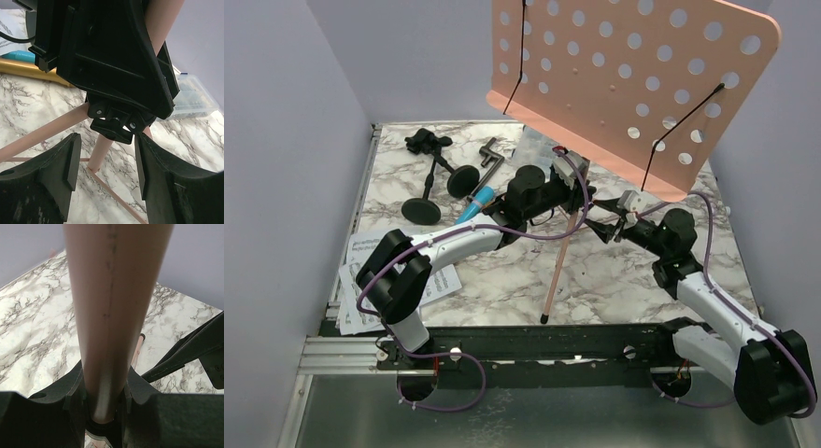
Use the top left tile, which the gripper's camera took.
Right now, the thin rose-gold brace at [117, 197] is 20.6 cm from the gripper tips.
